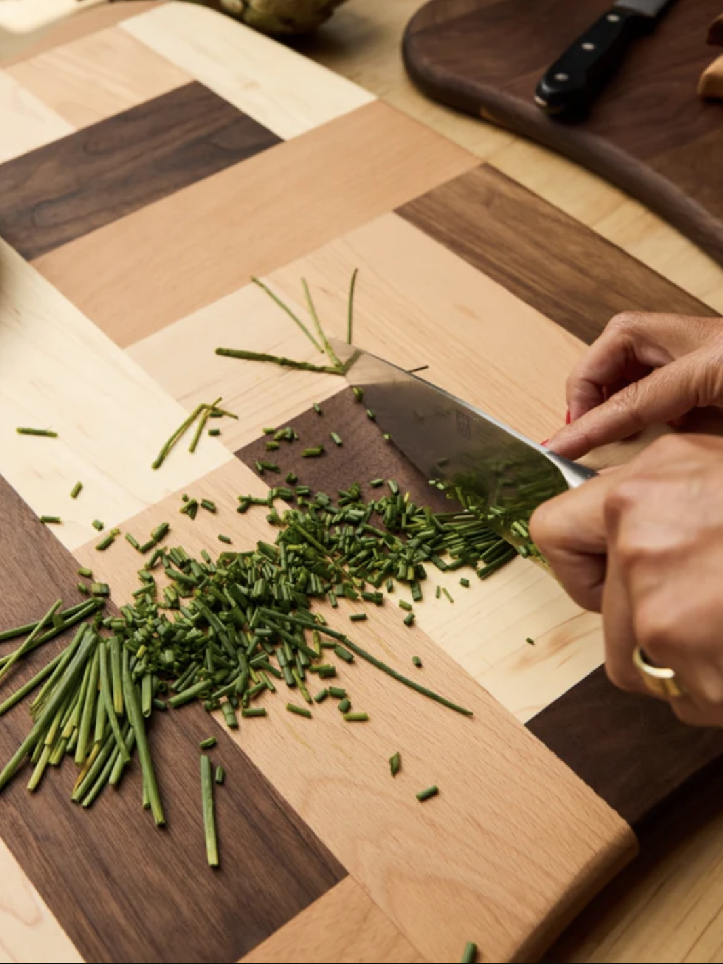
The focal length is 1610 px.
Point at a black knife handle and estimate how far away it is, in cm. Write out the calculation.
Position in the image: (588, 62)
Edges: (544, 110), (634, 13)
Apparent size = √((634 − 544)² + (110 − 13)²) = 132 px
True size ≈ 7.6 cm
Depth = focal length × true size ÷ apparent size = 1610 × 7.6 ÷ 132 = 92.7 cm
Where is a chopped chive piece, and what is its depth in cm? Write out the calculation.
Position in the image: (208, 811)
Edges: (203, 753), (213, 866)
Apparent size = √((213 − 203)² + (866 − 753)²) = 113 px
True size ≈ 4.5 cm
Depth = focal length × true size ÷ apparent size = 1610 × 4.5 ÷ 113 = 64.1 cm
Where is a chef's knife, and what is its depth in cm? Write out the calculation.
Position in the image: (461, 443)
Edges: (331, 342), (546, 498)
Apparent size = √((546 − 331)² + (498 − 342)²) = 266 px
True size ≈ 11.9 cm
Depth = focal length × true size ÷ apparent size = 1610 × 11.9 ÷ 266 = 72.0 cm
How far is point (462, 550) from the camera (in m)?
0.713
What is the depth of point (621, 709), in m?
0.671
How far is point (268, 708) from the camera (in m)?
0.674
